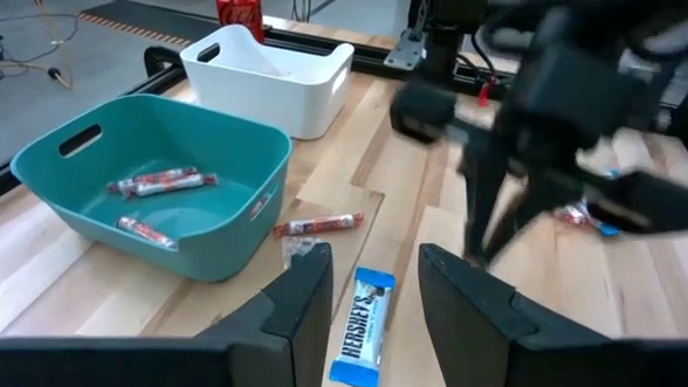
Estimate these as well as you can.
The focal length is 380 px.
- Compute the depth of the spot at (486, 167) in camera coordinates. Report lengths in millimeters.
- Approx. 235 millimetres.
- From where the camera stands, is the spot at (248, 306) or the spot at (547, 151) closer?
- The spot at (248, 306).
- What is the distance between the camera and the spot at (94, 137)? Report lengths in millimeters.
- Approx. 361 millimetres.
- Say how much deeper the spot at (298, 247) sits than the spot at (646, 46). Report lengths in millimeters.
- Approx. 133 millimetres.
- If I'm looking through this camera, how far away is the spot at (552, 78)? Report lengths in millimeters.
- Approx. 194 millimetres.
